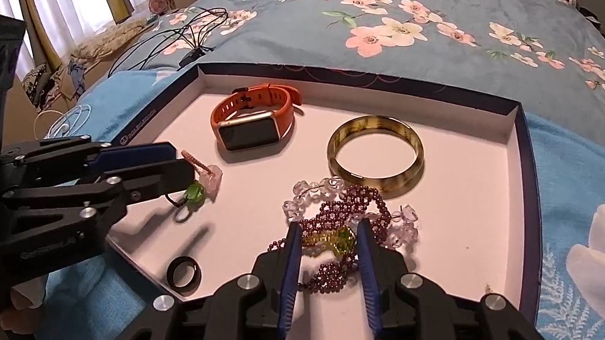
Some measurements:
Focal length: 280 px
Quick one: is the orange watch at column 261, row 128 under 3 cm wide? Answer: No.
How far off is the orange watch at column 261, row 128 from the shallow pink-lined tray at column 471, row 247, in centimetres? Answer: 15.2 cm.
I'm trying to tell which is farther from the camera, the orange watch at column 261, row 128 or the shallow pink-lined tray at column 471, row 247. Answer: The orange watch.
